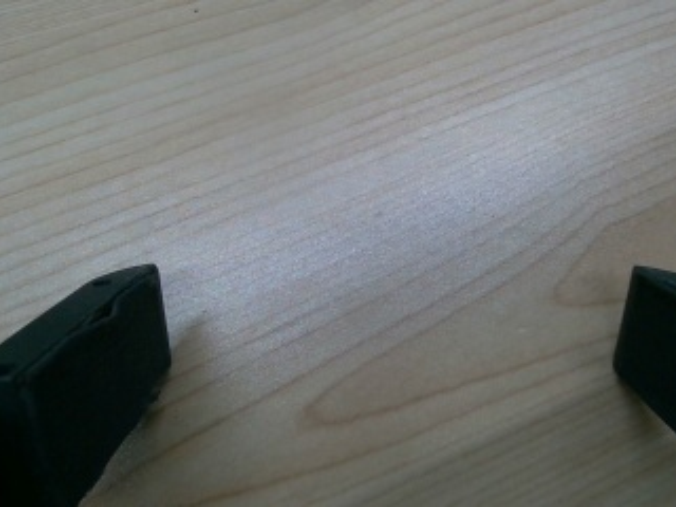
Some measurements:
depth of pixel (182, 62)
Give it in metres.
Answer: approx. 0.132 m
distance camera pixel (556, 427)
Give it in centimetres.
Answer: approx. 9.1 cm
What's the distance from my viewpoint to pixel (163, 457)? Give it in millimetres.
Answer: approx. 90 mm
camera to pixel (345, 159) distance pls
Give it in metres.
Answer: approx. 0.118 m
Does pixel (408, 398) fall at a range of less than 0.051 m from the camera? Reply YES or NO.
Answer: NO
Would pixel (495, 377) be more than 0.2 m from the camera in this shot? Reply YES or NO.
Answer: NO
